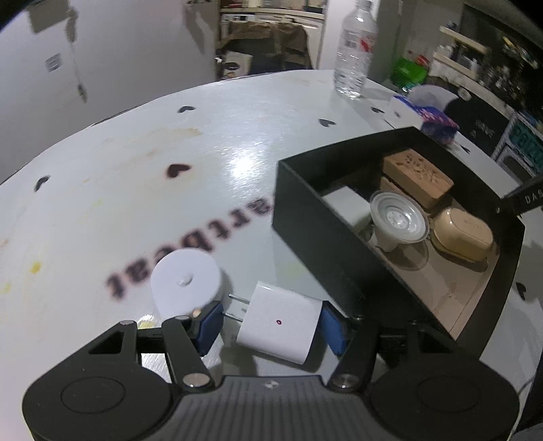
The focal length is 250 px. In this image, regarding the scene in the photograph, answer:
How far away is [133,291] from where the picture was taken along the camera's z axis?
0.567 ft

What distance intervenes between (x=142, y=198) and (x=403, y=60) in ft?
6.903

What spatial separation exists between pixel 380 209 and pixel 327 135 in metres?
0.181

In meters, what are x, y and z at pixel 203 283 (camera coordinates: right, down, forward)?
(-0.043, 0.023, 0.156)

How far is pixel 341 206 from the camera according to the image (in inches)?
7.77

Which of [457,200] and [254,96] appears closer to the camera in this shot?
[457,200]

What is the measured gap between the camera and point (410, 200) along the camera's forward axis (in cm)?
22.0

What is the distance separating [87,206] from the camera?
0.220 meters

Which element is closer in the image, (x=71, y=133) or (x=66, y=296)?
(x=66, y=296)

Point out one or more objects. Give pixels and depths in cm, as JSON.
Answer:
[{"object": "open black cardboard box", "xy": [305, 216], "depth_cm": 16.5}, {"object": "pale heart-printed tabletop", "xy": [135, 189], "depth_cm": 23.7}, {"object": "flat white round disc", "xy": [187, 282], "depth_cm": 15.9}]

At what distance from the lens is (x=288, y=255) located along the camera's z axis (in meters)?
0.203

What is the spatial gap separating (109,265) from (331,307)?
0.582 feet

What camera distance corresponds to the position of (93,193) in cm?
23.2

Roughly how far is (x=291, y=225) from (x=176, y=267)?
0.288 feet

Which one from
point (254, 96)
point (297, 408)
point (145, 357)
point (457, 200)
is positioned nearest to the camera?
point (297, 408)

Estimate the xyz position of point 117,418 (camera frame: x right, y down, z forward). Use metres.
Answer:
(-0.035, 0.039, 0.040)

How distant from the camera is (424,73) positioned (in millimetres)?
1234

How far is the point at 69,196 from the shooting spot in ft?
0.747
